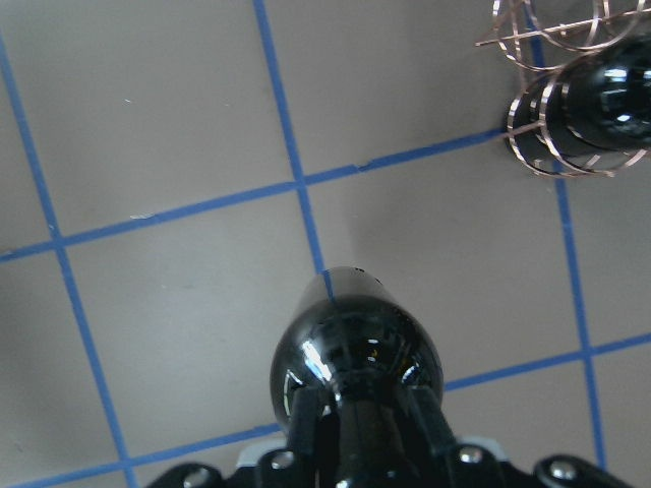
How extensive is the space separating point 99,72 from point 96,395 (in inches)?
12.55

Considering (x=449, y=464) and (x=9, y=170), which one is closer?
(x=449, y=464)

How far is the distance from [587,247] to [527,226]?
0.214ft

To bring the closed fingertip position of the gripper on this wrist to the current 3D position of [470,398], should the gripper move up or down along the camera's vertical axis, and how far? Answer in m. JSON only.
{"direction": "down", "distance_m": 0.103}

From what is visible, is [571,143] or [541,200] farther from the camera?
[541,200]

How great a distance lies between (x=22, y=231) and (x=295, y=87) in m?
0.298

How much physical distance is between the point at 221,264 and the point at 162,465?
22.3cm

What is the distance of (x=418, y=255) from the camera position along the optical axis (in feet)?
1.527

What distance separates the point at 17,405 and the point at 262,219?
31.8 centimetres

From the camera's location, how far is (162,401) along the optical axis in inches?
18.90

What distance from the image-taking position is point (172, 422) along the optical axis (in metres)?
0.483

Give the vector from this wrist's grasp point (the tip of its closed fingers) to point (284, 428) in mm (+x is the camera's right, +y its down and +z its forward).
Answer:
(-30, 15, 29)

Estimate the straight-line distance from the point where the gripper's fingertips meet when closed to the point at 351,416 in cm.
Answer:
2.2

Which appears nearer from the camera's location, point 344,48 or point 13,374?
point 344,48

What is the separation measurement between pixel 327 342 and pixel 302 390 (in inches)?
1.28

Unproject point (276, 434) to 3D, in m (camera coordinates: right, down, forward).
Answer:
(-0.058, 0.202, 0.488)

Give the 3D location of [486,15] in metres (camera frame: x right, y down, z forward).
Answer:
(0.144, -0.210, 0.436)

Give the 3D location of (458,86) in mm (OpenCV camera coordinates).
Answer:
(120, -146, 445)

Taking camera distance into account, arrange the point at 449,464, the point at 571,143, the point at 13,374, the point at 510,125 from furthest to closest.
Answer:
the point at 13,374, the point at 510,125, the point at 571,143, the point at 449,464

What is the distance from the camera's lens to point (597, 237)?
46.6 cm

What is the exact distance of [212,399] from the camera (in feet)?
1.578

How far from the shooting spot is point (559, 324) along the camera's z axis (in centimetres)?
47.7

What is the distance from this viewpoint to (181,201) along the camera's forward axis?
1.489ft

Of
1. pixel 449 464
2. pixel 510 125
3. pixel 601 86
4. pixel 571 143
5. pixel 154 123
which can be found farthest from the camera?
pixel 154 123

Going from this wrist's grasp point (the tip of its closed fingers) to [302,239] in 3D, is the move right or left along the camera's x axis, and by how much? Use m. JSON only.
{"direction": "left", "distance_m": 0.039}

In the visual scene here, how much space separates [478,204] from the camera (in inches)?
18.10

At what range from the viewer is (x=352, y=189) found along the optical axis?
1.495 feet
